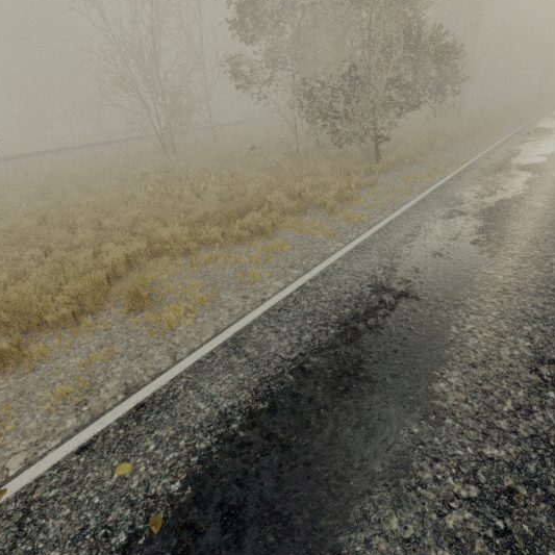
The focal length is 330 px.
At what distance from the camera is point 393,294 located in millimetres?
4961

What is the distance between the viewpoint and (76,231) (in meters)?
9.35

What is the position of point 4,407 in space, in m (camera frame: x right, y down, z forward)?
(-3.15, 1.49, 3.93)

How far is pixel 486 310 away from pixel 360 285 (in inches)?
67.2

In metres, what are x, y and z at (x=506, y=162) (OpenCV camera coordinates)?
(8.18, -4.12, 11.68)

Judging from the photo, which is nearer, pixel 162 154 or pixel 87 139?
pixel 162 154

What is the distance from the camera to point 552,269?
201 inches

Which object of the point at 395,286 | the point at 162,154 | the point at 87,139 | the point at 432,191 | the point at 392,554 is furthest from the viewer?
the point at 87,139

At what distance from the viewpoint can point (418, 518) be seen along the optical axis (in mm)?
2429

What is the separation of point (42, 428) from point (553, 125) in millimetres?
25999

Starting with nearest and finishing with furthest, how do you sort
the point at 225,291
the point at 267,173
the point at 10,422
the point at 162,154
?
the point at 10,422, the point at 225,291, the point at 267,173, the point at 162,154

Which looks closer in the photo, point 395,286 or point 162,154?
point 395,286

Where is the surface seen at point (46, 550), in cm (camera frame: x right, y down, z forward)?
(-166, 195, 252)

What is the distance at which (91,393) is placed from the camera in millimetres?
4086

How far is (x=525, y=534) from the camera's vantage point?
229 centimetres

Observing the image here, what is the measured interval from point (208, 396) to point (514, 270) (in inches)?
193

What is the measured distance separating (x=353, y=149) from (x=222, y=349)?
15.8 meters

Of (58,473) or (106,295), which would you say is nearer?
(58,473)

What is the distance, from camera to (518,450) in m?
2.77

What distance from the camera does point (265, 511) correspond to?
257 centimetres

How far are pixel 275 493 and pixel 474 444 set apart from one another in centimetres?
168
